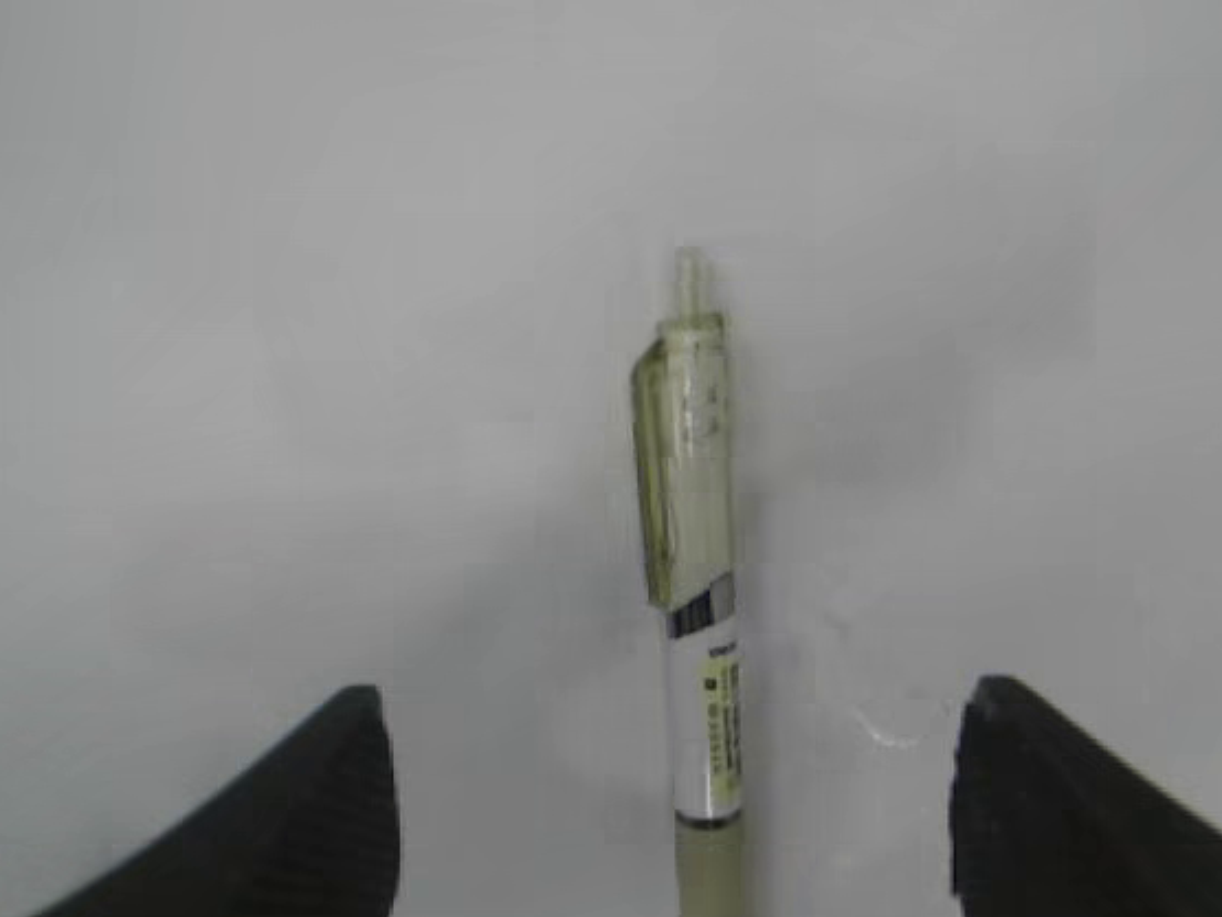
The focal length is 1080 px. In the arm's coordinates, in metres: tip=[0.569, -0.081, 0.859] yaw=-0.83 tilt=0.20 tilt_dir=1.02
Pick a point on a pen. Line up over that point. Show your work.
Pen: pixel (682, 374)
Spot straight below the gripper: (680, 557)
Gap right in the image ~ 0.000 m
Gap up in the image ~ 0.030 m
Image right, in the arm's axes = (cos(yaw), sin(yaw)) = (cos(-0.83), sin(-0.83)) = (0.675, -0.738)
Image up, in the arm's axes = (-sin(yaw), cos(yaw)) = (0.738, 0.675)
Move = gap right * image right + gap up * image up = 0.000 * (0.675, -0.738) + 0.030 * (0.738, 0.675) = (0.022, 0.020) m
Target = tip + move = (0.569, -0.081) + (0.022, 0.020) = (0.591, -0.061) m
Distance to move = sqrt(0.022**2 + 0.020**2) = 0.030 m
Lined up already (within 0.02 m)? 0.030 >= 0.02, so no
